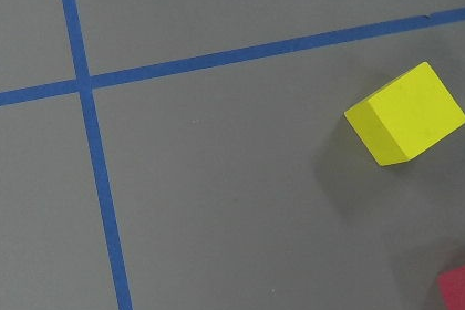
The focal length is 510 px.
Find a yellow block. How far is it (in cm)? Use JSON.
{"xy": [412, 113], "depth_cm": 34.3}
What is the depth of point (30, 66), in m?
0.389
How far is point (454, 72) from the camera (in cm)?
39.6
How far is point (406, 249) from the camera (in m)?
0.389
